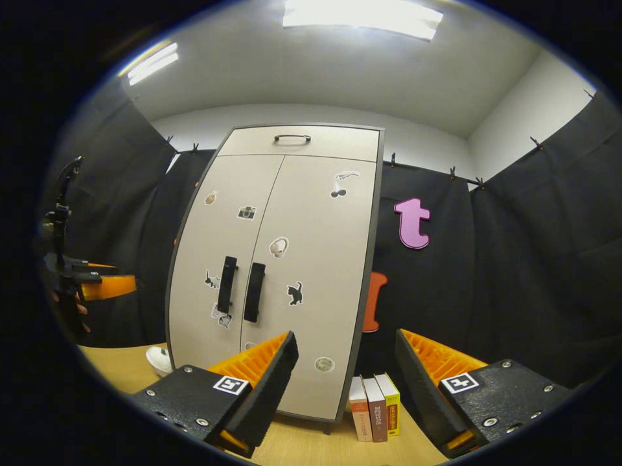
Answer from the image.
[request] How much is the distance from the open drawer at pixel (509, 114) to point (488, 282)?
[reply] I can't spot any open drawer.
[request] Farther one, the beige double-door shoe cabinet at pixel (311, 259) or point (431, 173)?
[reply] That would be point (431, 173).
